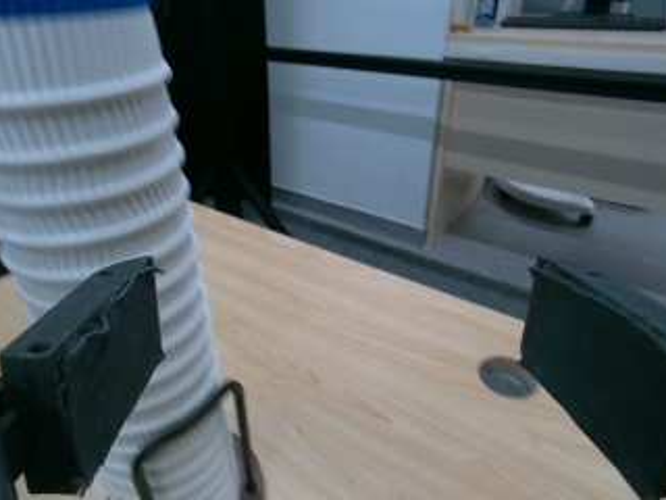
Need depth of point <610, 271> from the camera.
5.3 ft
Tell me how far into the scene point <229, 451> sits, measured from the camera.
0.9 ft
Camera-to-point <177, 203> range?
0.6 ft
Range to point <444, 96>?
4.8 ft
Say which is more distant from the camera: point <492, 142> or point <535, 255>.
Point <535, 255>
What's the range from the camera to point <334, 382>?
1.3 ft
